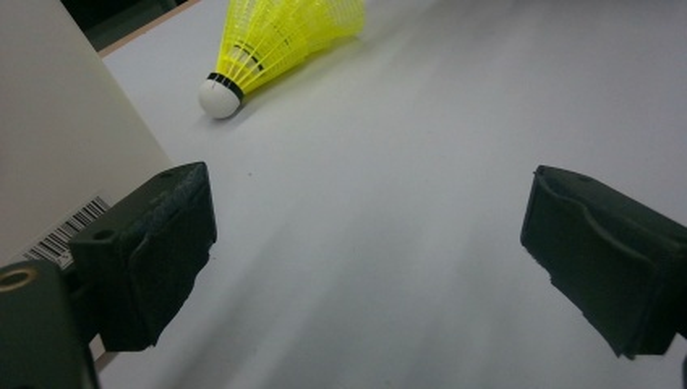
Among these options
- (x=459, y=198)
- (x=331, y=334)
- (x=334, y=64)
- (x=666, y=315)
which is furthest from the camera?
(x=334, y=64)

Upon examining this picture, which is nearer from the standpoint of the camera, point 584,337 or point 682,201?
point 584,337

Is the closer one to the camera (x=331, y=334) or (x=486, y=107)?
(x=331, y=334)

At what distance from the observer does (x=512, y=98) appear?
0.199 meters

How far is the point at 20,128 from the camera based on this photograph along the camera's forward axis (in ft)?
0.314

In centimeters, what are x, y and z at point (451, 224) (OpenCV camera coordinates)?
(4.6, 1.3, 15.0)

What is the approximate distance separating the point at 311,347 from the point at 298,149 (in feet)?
0.372

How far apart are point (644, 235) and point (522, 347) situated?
6.7 cm

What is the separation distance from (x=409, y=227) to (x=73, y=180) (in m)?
0.123

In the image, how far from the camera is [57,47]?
4.05 inches

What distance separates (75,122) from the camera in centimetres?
10.9

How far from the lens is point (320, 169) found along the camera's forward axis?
18.9 centimetres

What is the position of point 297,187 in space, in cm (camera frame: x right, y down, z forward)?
(-2.4, -0.4, 18.4)

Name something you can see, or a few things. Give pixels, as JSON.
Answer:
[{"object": "barcode label", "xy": [70, 229]}]

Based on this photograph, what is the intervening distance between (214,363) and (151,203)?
81 millimetres

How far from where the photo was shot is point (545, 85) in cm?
20.1

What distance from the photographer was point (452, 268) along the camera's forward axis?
13.7 centimetres

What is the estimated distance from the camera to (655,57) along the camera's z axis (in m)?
0.199
